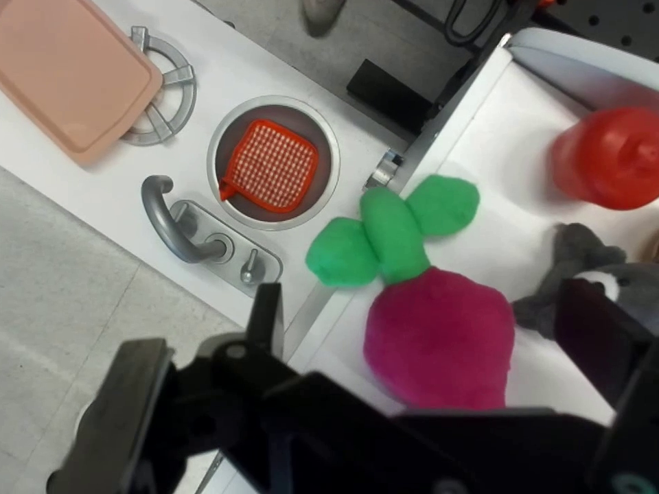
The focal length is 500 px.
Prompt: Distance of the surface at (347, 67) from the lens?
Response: 105.5 cm

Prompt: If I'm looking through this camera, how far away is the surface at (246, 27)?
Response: 106.2 cm

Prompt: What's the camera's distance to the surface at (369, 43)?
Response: 105.0 cm

